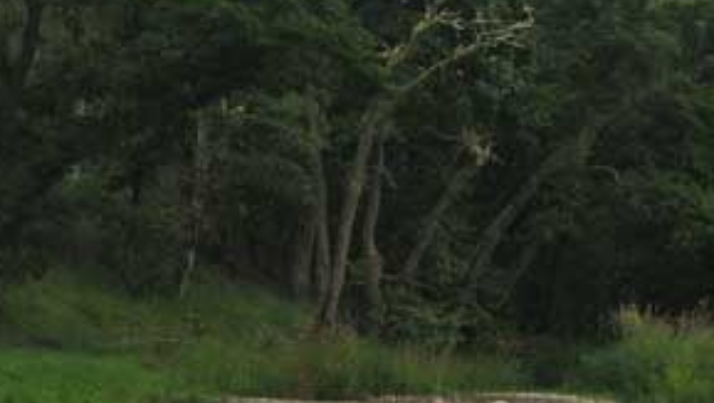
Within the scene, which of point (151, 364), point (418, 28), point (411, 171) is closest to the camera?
point (151, 364)

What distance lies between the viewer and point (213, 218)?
2688 inches

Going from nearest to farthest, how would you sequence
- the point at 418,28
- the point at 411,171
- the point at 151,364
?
1. the point at 151,364
2. the point at 418,28
3. the point at 411,171

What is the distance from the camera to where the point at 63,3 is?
53.3 metres

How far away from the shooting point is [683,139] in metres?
69.7

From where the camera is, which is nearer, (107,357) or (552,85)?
(107,357)

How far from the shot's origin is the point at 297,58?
178 feet

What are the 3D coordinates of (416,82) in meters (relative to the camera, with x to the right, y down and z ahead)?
(1.79, -3.58, 56.55)

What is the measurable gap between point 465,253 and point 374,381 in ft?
80.2

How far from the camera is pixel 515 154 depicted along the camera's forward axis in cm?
7025

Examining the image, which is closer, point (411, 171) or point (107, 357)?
point (107, 357)

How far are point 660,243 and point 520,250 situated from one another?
18.2 feet

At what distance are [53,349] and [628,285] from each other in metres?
29.7

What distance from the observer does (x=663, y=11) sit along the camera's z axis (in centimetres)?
6484

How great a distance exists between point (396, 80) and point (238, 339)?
9.82 m

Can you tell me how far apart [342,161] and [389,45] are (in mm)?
5467

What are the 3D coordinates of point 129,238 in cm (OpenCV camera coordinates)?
(-733, 120, 6064)

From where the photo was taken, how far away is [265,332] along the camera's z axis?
55.1 m

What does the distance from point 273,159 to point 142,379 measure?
20.6m

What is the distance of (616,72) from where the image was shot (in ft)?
213

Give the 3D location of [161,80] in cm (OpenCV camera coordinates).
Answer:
(-562, -349, 5411)

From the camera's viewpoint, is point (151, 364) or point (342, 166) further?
point (342, 166)

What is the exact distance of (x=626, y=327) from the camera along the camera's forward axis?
49.6 m
